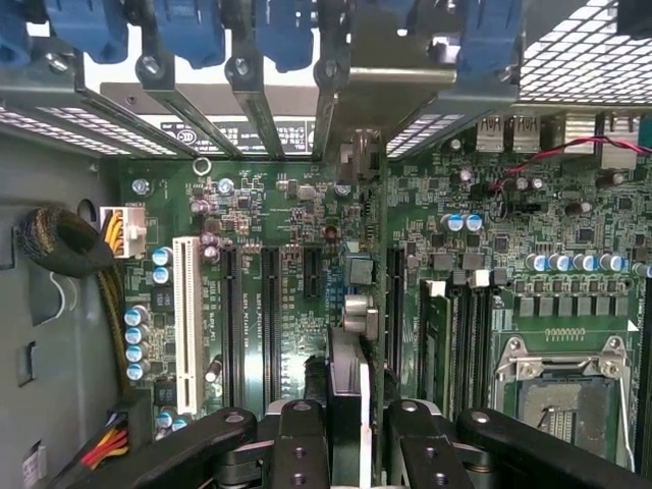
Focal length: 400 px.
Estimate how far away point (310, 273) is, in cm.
19.9
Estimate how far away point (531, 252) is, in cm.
20.9
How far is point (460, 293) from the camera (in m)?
0.195
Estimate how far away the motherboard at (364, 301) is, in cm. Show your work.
Actual size ≈ 27.3 cm
Endpoints: (127, 292), (644, 312)
Size in pixels = sqrt((644 - 127)^2 + (312 - 292)^2) = 517 px
Distance = focal length * actual size / size in pixels = 400 * 27.3 / 517 = 21.1 cm
